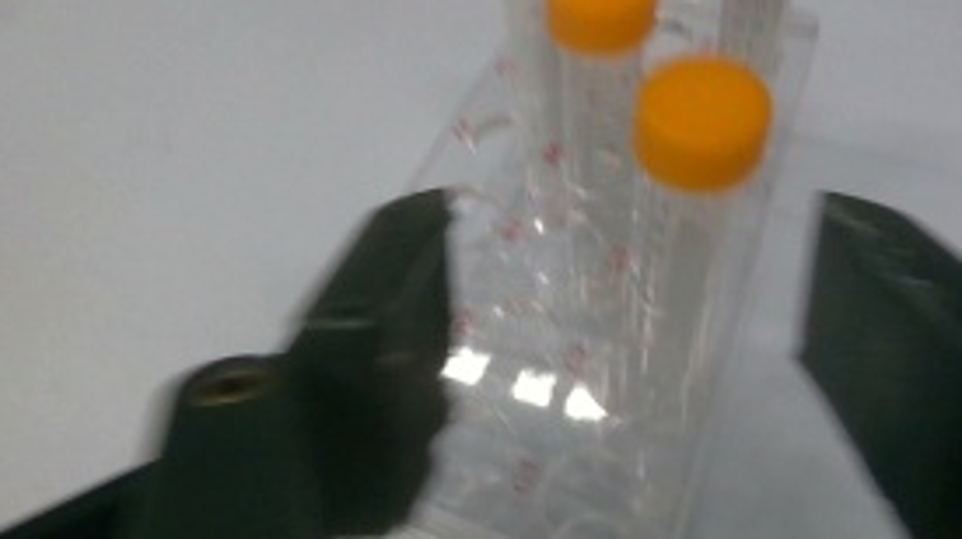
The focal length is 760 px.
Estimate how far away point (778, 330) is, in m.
0.225
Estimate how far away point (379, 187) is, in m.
0.268
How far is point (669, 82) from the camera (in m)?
0.118
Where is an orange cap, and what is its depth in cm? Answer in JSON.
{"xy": [701, 117], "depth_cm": 11.4}
